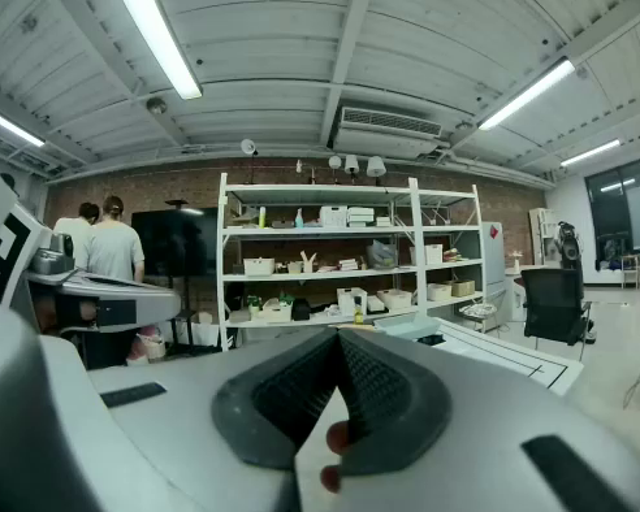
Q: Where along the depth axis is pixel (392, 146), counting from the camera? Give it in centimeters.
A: 221.4 cm.
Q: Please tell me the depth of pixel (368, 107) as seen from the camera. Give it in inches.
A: 74.9 in.
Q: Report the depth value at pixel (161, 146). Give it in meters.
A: 2.348 m.
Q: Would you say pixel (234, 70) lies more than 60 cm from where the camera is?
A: Yes.
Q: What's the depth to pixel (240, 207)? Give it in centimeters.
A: 233.9 cm.
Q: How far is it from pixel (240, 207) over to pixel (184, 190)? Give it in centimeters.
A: 95.7 cm.
